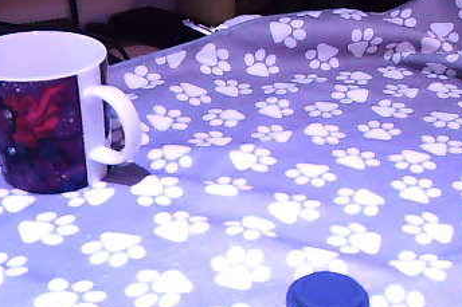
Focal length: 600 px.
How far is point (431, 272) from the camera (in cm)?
33.6
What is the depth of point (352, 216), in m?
0.38
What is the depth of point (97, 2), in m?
0.65
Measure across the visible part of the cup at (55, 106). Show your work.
Actual span ~ 10.7 cm
Edge pixels: (27, 32), (86, 185)
Span in pixels = sqrt((86 - 27)**2 + (185 - 32)**2) = 164 px
